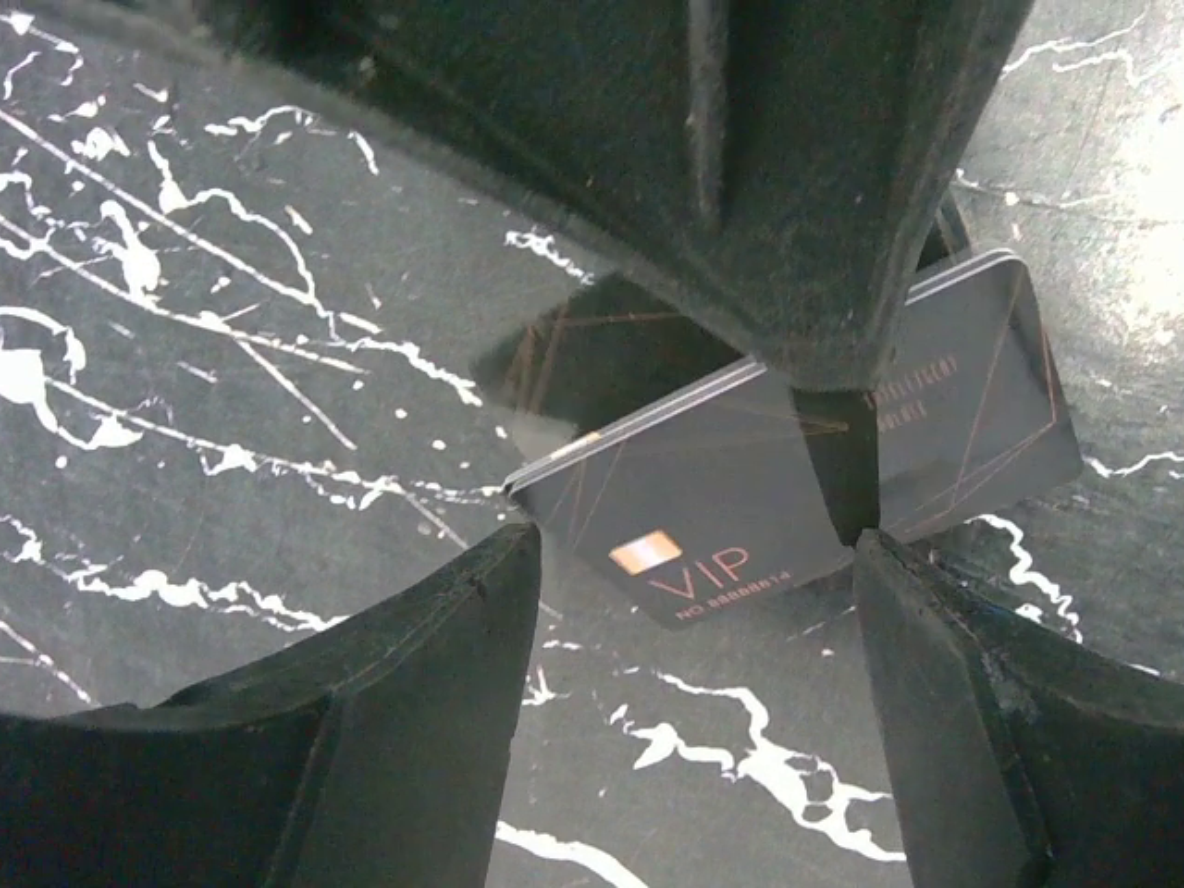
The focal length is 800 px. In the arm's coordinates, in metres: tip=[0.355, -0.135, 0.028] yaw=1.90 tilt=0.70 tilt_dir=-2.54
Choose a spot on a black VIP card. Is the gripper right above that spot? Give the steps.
Black VIP card: at (731, 502)
Where the gripper would land: (692, 546)
Gap right in the image ≈ 0.009 m
Gap up in the image ≈ 0.010 m
Image right, in the arm's axes = (cos(yaw), sin(yaw)) = (cos(1.90), sin(1.90)) = (-0.323, 0.946)
Image up, in the arm's axes = (-sin(yaw), cos(yaw)) = (-0.946, -0.323)
Move = gap right × image right + gap up × image up = 0.009 × (-0.323, 0.946) + 0.010 × (-0.946, -0.323) = (-0.012, 0.005) m
Target = tip + move = (0.355, -0.135) + (-0.012, 0.005) = (0.343, -0.130) m
Distance to move = √((-0.012)² + 0.005²) = 0.013 m
Lined up (within 0.02 m)? 0.013 < 0.02, so yes
